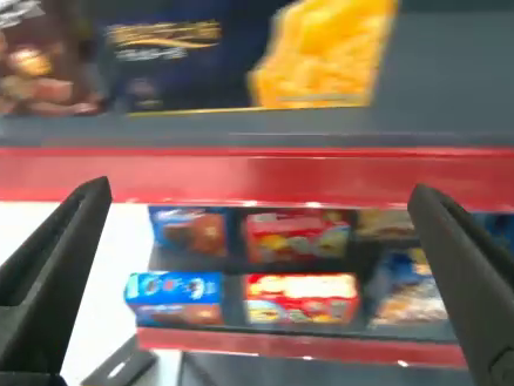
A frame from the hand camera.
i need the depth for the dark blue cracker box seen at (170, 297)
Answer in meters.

0.501

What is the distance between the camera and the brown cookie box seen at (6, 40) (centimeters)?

20.2

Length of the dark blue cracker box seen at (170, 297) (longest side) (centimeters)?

12.6

